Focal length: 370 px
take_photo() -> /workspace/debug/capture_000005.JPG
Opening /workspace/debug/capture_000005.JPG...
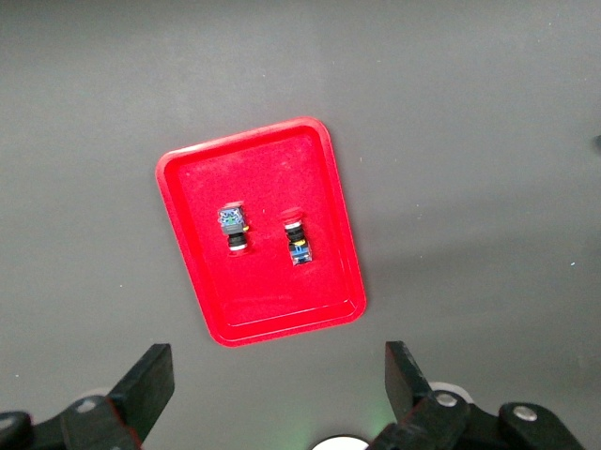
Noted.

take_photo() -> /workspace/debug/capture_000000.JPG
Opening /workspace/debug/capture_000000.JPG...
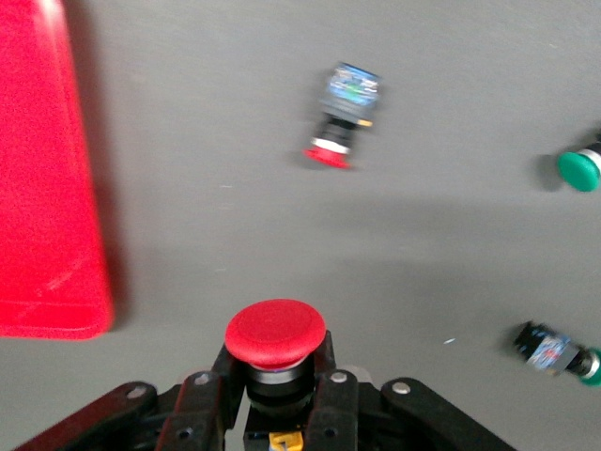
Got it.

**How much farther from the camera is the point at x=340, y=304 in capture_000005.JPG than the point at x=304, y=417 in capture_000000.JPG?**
48.5 centimetres

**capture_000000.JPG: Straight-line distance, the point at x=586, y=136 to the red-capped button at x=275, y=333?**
about 33.4 centimetres

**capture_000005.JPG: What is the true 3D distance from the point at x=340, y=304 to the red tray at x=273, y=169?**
about 25.1 centimetres

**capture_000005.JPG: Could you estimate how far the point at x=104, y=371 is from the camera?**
about 66.0 centimetres

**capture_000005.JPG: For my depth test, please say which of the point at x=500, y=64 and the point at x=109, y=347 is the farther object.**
the point at x=109, y=347

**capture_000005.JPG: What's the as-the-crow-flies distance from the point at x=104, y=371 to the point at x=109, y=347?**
about 5.4 centimetres

